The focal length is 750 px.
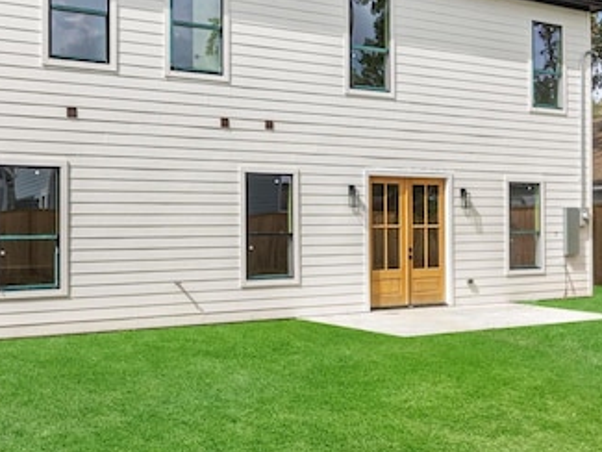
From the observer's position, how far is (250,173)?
32.6 feet

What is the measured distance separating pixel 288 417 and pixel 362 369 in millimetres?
1709

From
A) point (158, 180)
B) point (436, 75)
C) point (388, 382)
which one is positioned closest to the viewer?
point (388, 382)

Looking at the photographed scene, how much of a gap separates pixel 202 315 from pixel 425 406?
4.61 m

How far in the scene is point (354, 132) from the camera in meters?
10.7

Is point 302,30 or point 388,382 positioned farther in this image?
point 302,30

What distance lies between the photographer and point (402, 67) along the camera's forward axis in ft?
36.3

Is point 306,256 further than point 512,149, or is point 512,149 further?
point 512,149

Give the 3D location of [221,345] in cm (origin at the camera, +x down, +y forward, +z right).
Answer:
(126, 805, -84)

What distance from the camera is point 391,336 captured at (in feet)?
28.6

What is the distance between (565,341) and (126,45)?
6136 millimetres

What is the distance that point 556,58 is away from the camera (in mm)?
12591

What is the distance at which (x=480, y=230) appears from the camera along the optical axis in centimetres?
1181

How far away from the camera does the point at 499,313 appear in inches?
414

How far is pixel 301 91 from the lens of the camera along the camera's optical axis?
33.8 feet

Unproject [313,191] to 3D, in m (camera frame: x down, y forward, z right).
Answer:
(-0.47, 10.34, 0.18)

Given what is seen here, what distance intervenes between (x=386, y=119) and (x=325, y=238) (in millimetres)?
2000

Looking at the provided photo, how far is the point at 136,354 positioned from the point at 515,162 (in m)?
7.29

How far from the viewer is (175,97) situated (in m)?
9.45

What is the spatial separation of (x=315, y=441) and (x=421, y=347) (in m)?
3.45

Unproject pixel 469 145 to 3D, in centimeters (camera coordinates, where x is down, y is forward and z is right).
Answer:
(-126, 1167, 263)

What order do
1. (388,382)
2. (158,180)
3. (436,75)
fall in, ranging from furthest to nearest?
(436,75)
(158,180)
(388,382)

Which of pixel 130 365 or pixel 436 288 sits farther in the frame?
pixel 436 288
